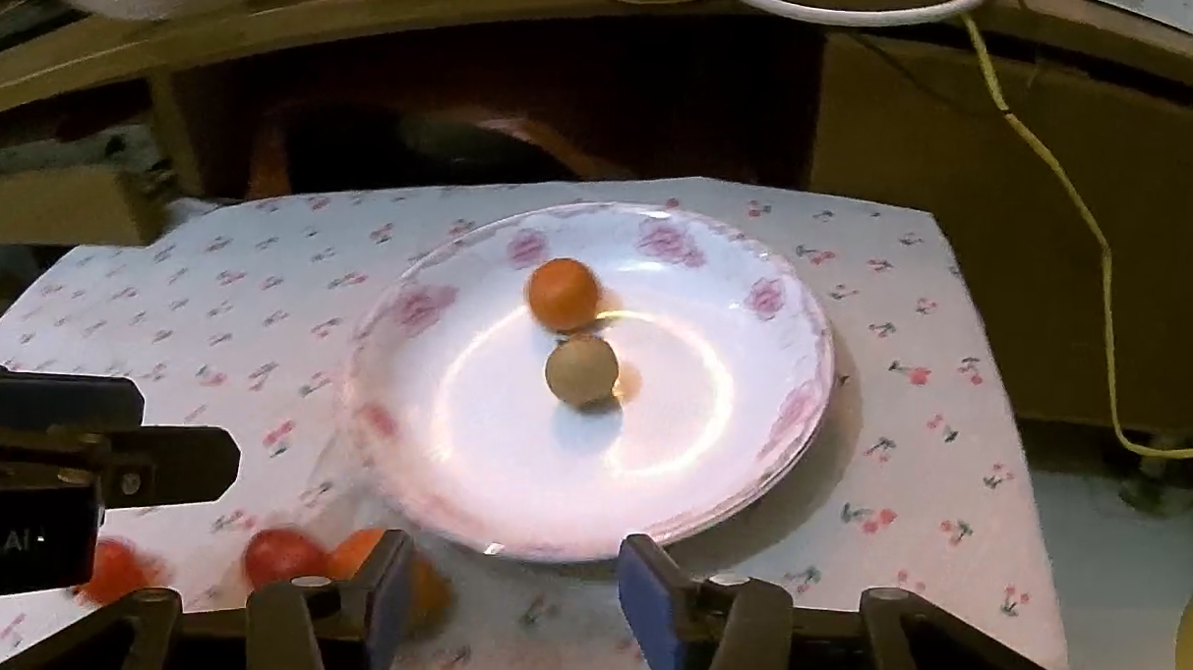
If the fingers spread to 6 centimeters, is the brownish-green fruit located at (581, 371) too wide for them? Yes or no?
No
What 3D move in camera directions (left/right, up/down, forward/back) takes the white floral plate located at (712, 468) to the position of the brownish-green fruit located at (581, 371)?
Left by 4.3 centimeters, up by 3.3 centimeters, forward by 2.2 centimeters
